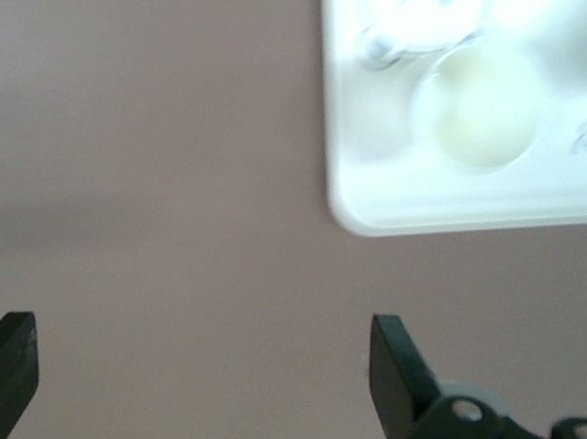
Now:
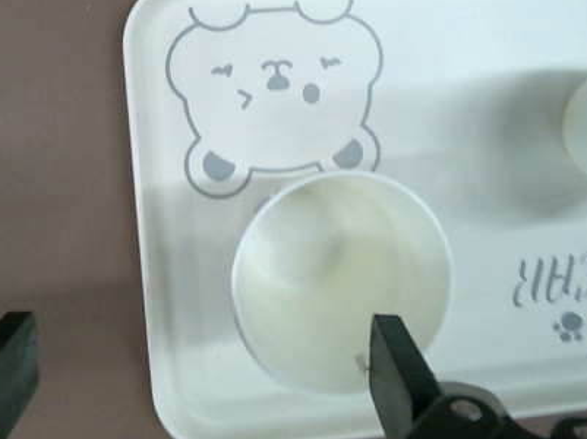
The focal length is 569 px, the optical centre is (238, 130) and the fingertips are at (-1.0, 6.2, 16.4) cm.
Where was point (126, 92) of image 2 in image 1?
out of view
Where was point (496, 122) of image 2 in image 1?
[575, 22]
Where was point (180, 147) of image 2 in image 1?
[354, 34]
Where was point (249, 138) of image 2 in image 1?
[401, 28]
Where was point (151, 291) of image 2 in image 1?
[334, 131]
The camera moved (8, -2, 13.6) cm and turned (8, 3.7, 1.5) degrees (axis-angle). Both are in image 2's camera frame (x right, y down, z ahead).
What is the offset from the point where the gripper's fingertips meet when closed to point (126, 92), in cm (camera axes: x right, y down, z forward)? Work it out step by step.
Same point in image 1: out of view, so can't triangulate
Estimated depth ≈ 25.4 cm
Right of the camera = (x - centre x) × depth / focal length = (126 - 238) × 25.4 / 569 = -5.0 cm
Down from the camera = (y - centre y) × depth / focal length = (92 - 130) × 25.4 / 569 = -1.7 cm
From the fingertips = (right, down, depth) - fingertips = (-5.0, -1.7, 25.4) - (-1.0, 6.2, 16.4) = (-4.0, -7.9, 9.0) cm
Between the fingers? no
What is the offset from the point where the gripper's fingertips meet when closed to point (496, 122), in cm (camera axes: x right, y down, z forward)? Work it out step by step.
Same point in image 1: (575, 22)
Lens distortion: small
Without the rotation = (575, 22) rotated by (-8, -3.7, -1.5) degrees = (520, 97)
Parallax in y = 97 - 122 = -25 px
Pixels from centre = 97 - 130 = -33 px
Depth = (focal length × move down - pixels from centre × move ahead) / parallax = (569 × (-2) - (-33) × 13.6) / (-25) = (-1138 - (-448.8)) / (-25) = -689.2 / (-25) = 27.6 cm
Right of the camera = (x - centre x) × depth / focal length = (496 - 238) × 27.6 / 569 = 12.5 cm
Down from the camera = (y - centre y) × depth / focal length = (122 - 130) × 27.6 / 569 = -0.4 cm
From the fingertips = (right, down, depth) - fingertips = (12.5, -0.4, 27.6) - (-1.0, 6.2, 16.4) = (13.5, -6.6, 11.2) cm
Between the fingers? no
